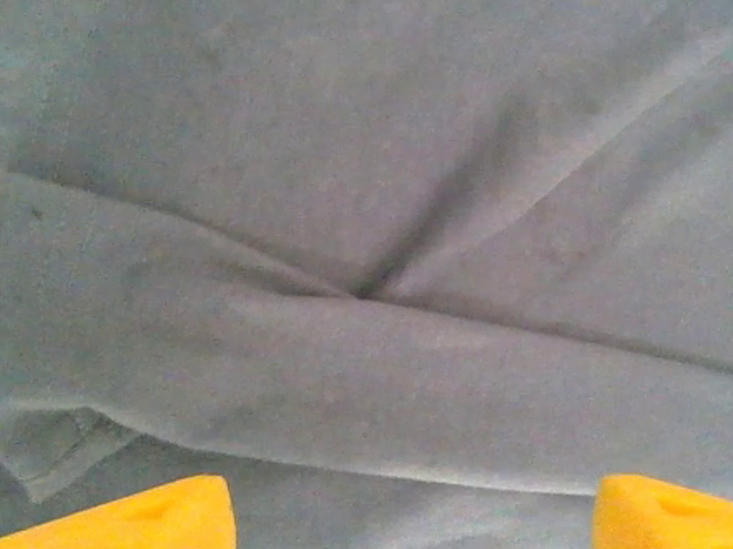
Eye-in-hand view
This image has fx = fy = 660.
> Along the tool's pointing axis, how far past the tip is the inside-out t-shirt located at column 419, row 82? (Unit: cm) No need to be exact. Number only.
13
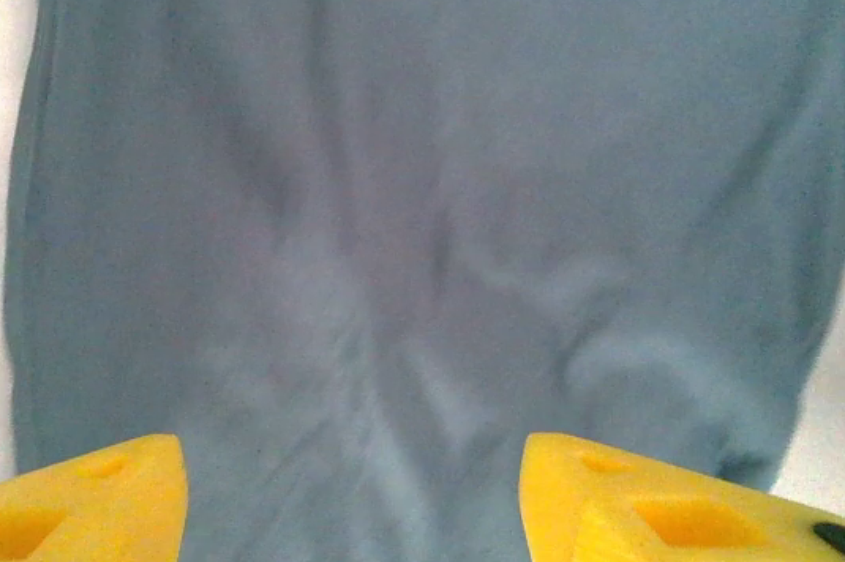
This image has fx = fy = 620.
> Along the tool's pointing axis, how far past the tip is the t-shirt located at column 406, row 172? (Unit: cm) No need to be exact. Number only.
18
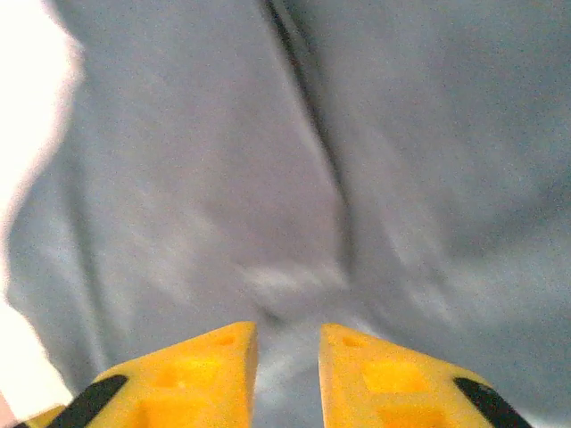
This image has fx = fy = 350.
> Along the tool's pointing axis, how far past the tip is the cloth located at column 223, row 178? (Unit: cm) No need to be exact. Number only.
15
